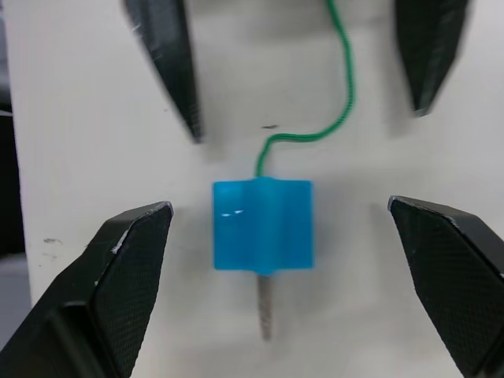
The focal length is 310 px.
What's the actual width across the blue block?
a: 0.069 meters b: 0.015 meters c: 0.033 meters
c: 0.033 meters
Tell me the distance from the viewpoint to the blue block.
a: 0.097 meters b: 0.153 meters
a: 0.097 meters
